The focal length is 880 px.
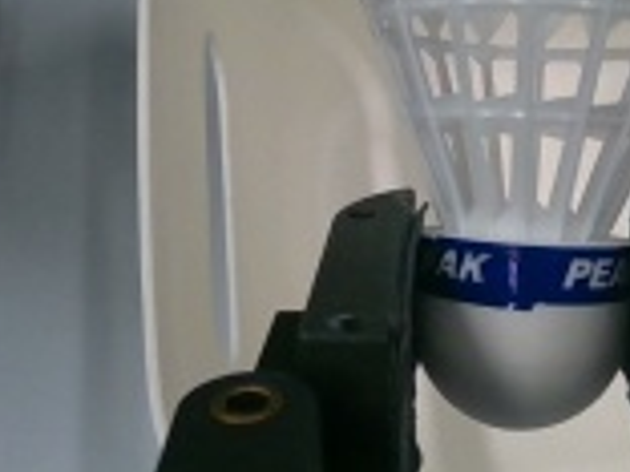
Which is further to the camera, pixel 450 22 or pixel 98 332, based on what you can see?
pixel 98 332

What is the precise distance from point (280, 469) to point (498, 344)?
0.030 meters

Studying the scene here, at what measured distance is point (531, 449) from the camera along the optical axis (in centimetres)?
27.2

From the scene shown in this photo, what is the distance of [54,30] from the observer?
349 mm

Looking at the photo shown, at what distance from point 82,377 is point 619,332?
24.3 centimetres

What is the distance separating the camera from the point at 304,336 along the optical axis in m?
0.076

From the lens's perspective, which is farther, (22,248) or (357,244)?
(22,248)

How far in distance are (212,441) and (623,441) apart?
23.3 cm

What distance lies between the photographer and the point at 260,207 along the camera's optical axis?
0.241 metres

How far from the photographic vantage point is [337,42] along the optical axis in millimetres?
297

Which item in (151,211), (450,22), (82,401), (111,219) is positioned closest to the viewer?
(450,22)

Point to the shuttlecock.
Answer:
(531,18)

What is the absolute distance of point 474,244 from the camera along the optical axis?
0.082 m

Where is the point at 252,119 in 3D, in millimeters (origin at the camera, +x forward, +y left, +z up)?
(243, 16, 32)

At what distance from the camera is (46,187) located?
328mm

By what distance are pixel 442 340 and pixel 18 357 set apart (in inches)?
9.72

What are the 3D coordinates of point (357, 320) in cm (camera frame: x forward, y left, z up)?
(7.7, -0.4, -0.7)

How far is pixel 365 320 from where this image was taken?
0.249 feet
